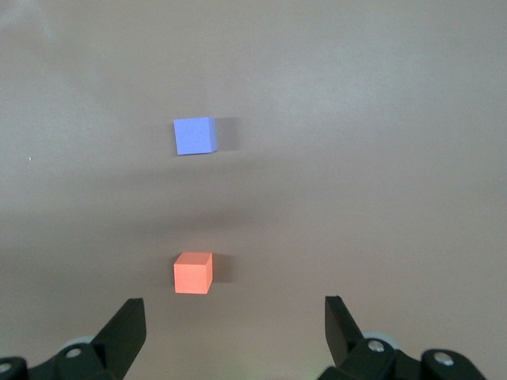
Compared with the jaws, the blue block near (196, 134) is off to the left.
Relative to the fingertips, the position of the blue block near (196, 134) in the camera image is higher.
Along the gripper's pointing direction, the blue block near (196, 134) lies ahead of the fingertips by 14.5 inches.
